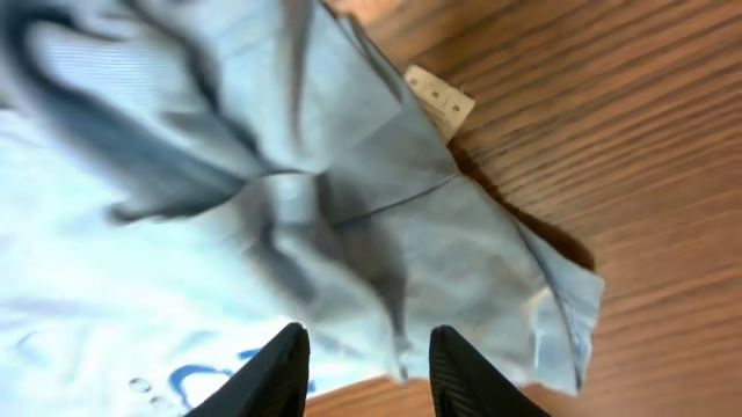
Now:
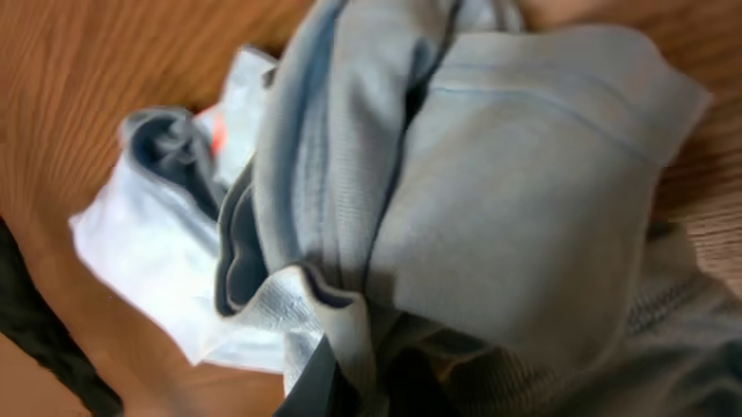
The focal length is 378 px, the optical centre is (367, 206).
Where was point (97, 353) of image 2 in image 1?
out of view
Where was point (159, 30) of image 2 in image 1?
out of view
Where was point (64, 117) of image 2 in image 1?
out of view
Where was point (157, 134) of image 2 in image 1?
out of view
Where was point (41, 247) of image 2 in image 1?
out of view
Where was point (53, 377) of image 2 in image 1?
out of view
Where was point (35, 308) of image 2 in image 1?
out of view
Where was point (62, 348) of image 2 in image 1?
out of view
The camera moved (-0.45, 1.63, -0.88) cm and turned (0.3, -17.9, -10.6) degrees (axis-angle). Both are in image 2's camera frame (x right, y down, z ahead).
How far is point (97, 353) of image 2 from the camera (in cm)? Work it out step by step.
Same point in image 1: out of view, so can't triangulate
Depth ≈ 59.0 cm
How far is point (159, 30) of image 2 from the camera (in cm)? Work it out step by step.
Same point in image 1: out of view, so can't triangulate
Depth ≈ 20.9 cm
